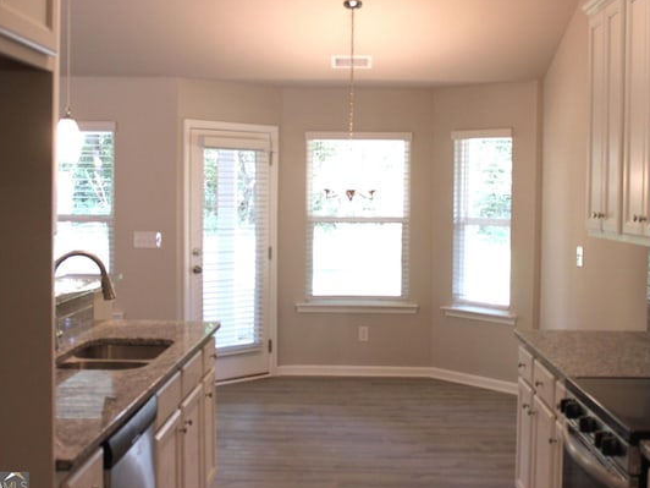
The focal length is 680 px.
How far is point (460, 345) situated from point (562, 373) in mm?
3182

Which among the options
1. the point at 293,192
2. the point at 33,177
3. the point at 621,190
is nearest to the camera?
the point at 33,177

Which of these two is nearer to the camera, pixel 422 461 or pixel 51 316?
pixel 51 316

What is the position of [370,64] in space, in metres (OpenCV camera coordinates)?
(0.34, -1.33, 5.03)

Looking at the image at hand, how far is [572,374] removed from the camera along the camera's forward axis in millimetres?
2433

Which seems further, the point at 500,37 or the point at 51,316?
the point at 500,37

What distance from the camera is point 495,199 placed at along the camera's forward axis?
537 cm

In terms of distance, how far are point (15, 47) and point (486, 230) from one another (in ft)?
14.7

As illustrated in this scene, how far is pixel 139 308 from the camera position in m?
5.29

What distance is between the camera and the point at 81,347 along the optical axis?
9.84 feet

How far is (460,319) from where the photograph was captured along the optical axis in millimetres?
5602

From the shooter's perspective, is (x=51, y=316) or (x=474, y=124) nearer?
(x=51, y=316)

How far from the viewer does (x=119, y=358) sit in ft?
10.2

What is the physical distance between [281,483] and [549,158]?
298 cm

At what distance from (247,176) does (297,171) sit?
0.43 meters

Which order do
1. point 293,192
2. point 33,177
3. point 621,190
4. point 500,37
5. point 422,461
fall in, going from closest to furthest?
point 33,177 → point 621,190 → point 422,461 → point 500,37 → point 293,192

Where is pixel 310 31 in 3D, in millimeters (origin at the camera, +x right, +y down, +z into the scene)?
(-97, -1471, 4703)

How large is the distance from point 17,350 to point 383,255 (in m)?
4.43

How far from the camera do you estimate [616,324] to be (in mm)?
3658

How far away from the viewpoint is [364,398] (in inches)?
203

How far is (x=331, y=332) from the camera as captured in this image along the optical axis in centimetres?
584

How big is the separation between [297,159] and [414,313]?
1640 mm

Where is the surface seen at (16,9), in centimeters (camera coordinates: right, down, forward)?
(-63, -48, 141)
